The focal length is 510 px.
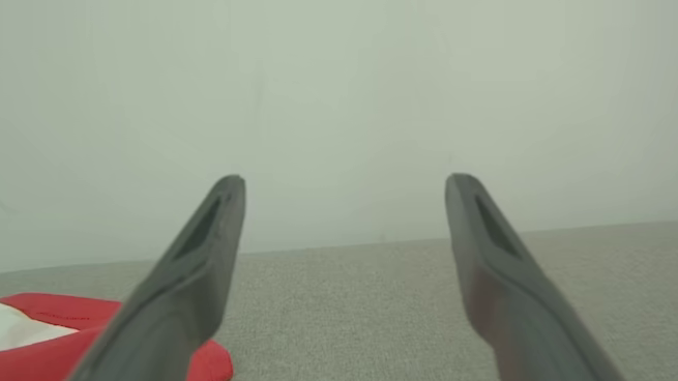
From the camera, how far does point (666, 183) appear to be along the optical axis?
2.267ft

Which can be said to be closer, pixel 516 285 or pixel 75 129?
pixel 516 285

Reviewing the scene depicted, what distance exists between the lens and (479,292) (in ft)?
0.29

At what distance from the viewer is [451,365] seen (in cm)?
32.8

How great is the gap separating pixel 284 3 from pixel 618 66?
0.42 meters

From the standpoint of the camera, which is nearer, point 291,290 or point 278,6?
point 291,290

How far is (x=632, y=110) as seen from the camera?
25.62 inches

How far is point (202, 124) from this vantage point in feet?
1.98

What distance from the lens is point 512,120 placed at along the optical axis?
0.64 metres

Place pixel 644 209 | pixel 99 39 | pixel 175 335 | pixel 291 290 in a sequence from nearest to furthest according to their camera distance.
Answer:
pixel 175 335
pixel 291 290
pixel 99 39
pixel 644 209

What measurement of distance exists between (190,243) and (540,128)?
24.99 inches

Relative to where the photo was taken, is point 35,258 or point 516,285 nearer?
point 516,285

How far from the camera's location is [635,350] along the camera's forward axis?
13.28 inches

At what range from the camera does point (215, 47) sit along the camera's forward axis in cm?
57.6

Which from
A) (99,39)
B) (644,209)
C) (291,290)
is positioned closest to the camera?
(291,290)

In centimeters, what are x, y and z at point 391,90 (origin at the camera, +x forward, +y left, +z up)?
(61.2, -6.5, 12.2)

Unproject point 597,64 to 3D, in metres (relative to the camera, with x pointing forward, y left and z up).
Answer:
(0.625, -0.326, 0.159)

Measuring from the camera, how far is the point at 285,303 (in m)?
0.41

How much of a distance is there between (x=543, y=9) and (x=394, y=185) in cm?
28.0

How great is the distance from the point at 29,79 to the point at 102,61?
87 mm

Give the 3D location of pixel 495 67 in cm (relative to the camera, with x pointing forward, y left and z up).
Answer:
(61.4, -19.3, 15.1)

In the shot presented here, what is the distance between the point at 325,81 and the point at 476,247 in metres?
0.53
